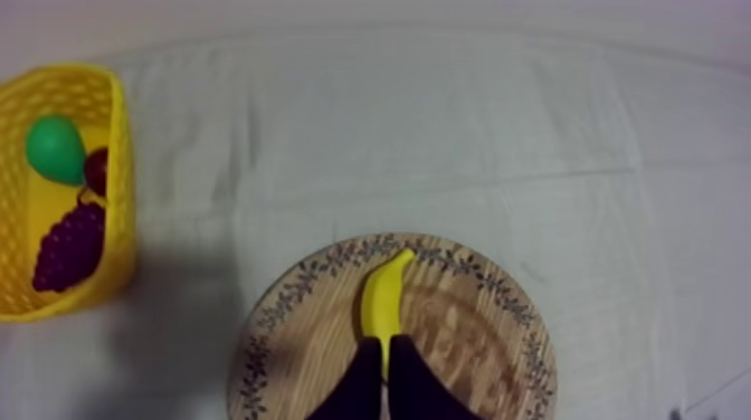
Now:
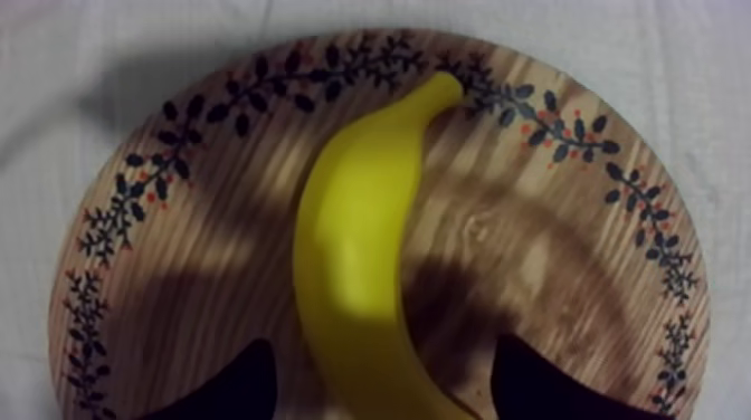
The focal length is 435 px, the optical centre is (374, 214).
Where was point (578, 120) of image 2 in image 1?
[461, 258]
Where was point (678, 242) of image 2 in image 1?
[518, 301]
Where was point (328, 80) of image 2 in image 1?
[365, 254]
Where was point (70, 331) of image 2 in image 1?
[247, 365]
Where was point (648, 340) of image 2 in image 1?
[514, 346]
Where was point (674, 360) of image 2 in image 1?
[533, 356]
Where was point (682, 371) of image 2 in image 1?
[540, 361]
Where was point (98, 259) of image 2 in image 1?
[267, 329]
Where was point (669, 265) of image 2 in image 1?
[516, 311]
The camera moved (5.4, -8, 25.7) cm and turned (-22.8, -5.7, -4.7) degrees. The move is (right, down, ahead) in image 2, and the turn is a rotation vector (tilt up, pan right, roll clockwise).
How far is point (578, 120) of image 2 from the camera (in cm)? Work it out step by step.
In image 1: (461, 258)
Lens distortion: too large to triangulate
Estimated depth ≈ 15.7 cm
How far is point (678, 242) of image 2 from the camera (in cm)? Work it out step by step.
In image 1: (518, 301)
Lens distortion: too large to triangulate
Estimated depth ≈ 16.4 cm
